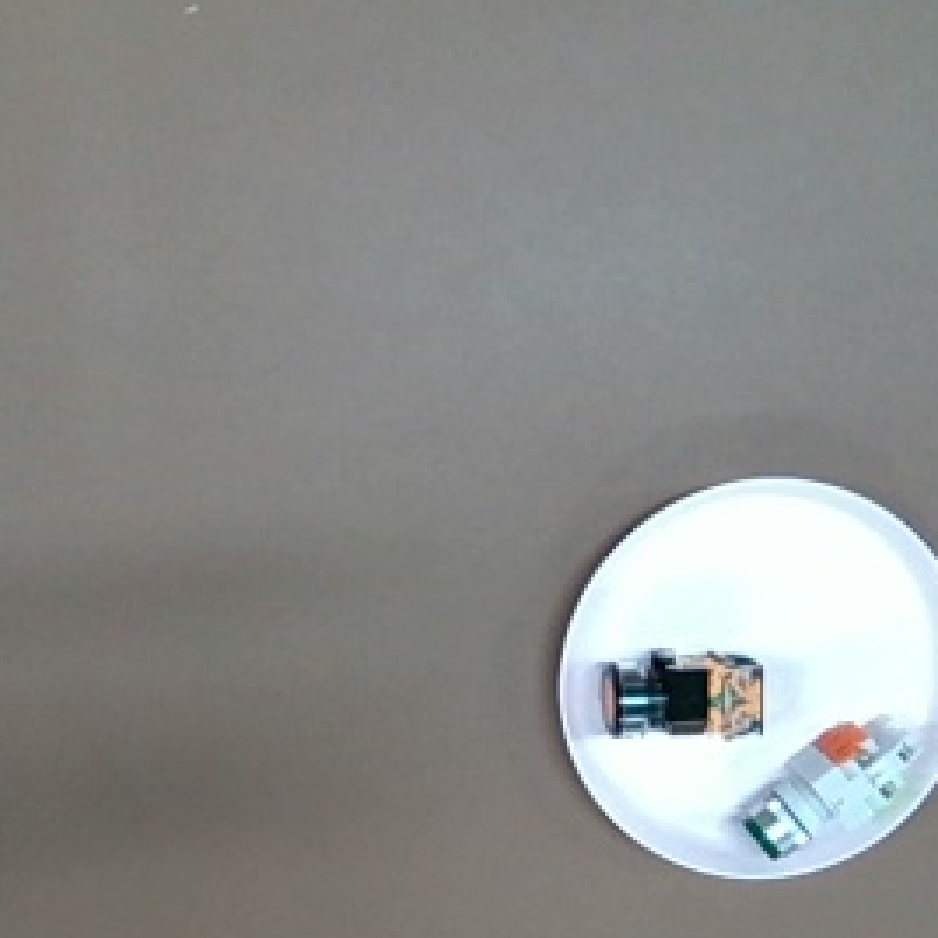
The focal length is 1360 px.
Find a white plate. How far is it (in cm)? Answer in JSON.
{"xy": [799, 575], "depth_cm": 61.2}
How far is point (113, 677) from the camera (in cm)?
63.7
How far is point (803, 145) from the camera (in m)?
0.58
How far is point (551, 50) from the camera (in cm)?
58.1
